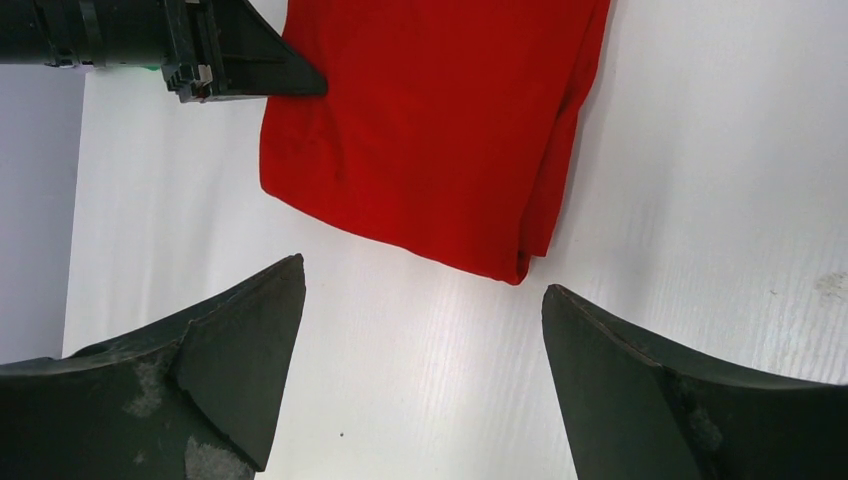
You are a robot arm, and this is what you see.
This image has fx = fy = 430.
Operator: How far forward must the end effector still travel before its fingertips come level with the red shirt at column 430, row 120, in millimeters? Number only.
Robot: 165
